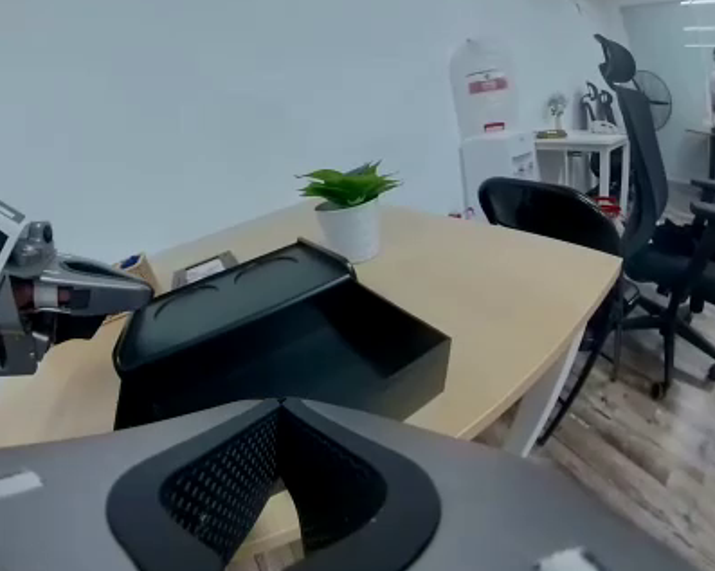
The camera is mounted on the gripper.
### In the actual world, the spot at pixel (316, 312) is how far from the drawer seen at (379, 334), in cm?
6.3

### Estimate the camera's range to the box seen at (222, 299). In cm, please.
26.3

### The spot at pixel (249, 267) and the box seen at (222, 299): distance, in cm?
8.0

### Tell me the distance from the viewpoint to the drawer seen at (379, 334). In cm, please.
25.0

### From the camera, how far is the spot at pixel (316, 312), in cm?
26.0

